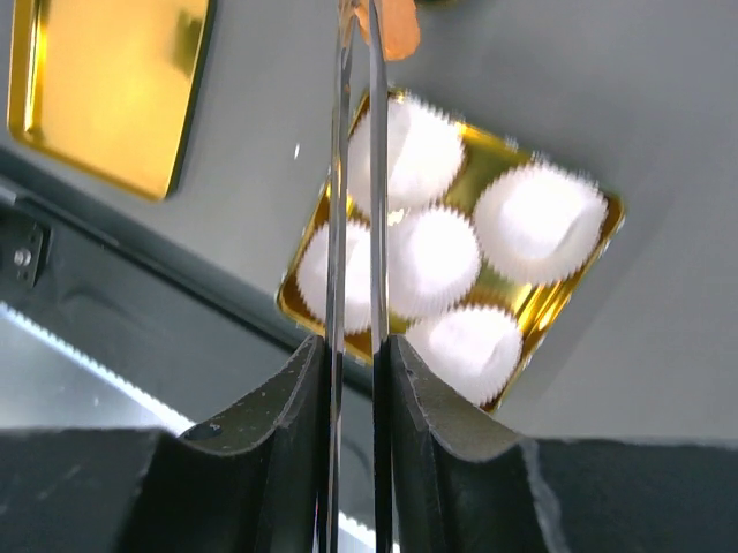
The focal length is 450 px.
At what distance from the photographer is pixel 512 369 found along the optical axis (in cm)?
30.3

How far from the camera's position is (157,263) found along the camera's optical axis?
41.7 cm

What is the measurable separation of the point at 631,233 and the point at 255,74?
29.3 centimetres

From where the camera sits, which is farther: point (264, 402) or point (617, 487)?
point (264, 402)

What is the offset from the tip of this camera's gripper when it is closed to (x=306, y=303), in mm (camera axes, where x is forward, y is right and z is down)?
(191, -43, -3)

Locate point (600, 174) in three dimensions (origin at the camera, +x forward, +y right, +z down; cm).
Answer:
(29.4, 15.2, -7.0)

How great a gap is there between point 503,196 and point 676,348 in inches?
6.34

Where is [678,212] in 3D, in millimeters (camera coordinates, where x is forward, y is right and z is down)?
(287, 199, -44)

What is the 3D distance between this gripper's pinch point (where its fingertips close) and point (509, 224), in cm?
17.8

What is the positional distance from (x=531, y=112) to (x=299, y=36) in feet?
0.571

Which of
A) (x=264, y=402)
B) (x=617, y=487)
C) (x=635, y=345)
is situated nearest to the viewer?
(x=617, y=487)

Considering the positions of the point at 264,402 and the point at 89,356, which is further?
the point at 89,356

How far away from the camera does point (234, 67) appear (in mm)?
346

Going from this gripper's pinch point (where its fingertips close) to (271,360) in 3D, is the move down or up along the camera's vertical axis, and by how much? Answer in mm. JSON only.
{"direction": "down", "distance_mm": 49}

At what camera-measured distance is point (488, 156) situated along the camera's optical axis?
288 mm

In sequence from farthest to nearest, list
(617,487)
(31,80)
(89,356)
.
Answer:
(89,356) → (31,80) → (617,487)

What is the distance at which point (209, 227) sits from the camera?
1.258 feet

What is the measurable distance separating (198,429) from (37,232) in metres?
0.460

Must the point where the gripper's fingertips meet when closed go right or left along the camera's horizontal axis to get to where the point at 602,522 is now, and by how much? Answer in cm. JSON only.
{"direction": "right", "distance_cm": 1.9}

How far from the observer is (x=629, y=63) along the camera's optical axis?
27.7 cm

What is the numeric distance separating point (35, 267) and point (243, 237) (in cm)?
22.8

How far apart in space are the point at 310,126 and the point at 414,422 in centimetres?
30.1

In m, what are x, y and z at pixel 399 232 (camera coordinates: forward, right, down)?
(0.306, 0.021, -0.033)

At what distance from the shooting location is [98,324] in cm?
43.5

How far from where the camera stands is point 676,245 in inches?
11.48

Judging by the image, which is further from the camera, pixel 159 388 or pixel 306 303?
pixel 159 388

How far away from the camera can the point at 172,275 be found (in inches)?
16.32
